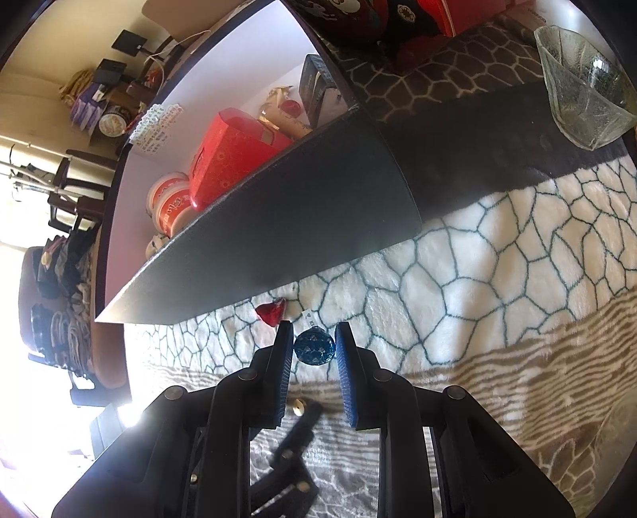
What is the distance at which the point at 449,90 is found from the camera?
5.75 inches

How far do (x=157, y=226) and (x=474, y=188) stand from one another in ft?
1.022

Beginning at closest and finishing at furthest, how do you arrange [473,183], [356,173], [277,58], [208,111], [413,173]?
[356,173] < [473,183] < [413,173] < [277,58] < [208,111]

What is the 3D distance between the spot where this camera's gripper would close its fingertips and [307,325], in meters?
0.059

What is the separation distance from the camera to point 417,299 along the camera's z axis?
146mm

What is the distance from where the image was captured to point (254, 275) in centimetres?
15.5

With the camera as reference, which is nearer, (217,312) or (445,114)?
(445,114)

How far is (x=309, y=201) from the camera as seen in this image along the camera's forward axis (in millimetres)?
85

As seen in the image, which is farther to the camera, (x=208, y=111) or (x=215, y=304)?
(x=208, y=111)

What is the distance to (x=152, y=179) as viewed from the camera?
329 mm

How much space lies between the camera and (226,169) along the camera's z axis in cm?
14.7

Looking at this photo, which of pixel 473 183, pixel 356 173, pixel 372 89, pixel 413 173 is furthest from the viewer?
pixel 372 89

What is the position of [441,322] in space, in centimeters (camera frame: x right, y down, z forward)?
(8.0, 3.6, 13.4)

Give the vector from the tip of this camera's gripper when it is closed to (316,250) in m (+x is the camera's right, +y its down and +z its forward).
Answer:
(0.001, -0.044, 0.008)

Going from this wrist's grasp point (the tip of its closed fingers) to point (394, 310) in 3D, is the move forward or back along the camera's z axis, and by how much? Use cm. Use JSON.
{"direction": "forward", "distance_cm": 2.4}

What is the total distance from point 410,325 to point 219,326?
188mm

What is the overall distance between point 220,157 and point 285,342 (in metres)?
0.121

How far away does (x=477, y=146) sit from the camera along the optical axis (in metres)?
0.133

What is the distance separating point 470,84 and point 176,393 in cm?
27.6

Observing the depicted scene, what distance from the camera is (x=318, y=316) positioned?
0.600 ft

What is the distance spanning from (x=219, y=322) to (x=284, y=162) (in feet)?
0.711

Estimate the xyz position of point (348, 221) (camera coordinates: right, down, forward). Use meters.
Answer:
(0.016, -0.019, 0.109)

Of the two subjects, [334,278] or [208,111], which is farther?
[208,111]

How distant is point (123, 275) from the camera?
0.252 metres

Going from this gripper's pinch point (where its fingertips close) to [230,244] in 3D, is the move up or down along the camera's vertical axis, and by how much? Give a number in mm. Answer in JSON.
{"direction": "up", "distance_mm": 45}

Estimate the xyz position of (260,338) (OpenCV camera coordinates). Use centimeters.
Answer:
(-4.8, 6.7, 21.0)

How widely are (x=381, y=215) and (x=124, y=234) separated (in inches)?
13.19
